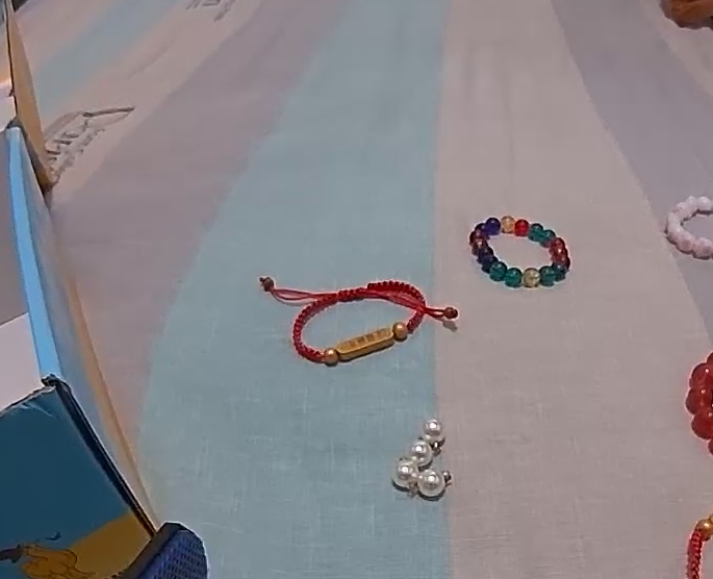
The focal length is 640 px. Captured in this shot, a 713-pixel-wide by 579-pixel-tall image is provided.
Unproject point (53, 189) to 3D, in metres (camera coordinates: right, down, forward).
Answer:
(-0.270, -0.092, 0.519)

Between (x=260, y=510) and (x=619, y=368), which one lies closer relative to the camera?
(x=260, y=510)

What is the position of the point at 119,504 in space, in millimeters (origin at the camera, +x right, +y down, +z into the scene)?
(-83, 70, 199)

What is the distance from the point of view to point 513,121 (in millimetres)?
537

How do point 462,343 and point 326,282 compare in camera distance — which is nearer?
point 462,343

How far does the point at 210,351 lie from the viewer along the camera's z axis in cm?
33.4

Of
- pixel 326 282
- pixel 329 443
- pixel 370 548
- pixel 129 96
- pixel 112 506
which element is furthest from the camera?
pixel 129 96

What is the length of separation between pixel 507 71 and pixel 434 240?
1.126 feet

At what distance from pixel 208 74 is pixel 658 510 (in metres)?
0.654

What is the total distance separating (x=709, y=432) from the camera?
262 millimetres

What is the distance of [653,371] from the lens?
0.971ft

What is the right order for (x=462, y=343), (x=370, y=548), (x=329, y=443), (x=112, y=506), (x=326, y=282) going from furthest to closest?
1. (x=326, y=282)
2. (x=462, y=343)
3. (x=329, y=443)
4. (x=370, y=548)
5. (x=112, y=506)

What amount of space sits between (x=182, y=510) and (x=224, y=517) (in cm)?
2.0

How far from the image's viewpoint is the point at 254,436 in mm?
290

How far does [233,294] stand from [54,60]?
702mm

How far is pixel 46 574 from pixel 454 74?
59.2 cm

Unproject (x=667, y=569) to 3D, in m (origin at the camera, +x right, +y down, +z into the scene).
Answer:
(0.123, 0.112, 0.217)

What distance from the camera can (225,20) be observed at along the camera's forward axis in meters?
0.878

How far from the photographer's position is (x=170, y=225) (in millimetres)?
436

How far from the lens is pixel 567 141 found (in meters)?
0.503

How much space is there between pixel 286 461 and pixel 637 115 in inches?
18.34

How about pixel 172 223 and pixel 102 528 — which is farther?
pixel 172 223

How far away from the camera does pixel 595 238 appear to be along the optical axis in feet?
1.261
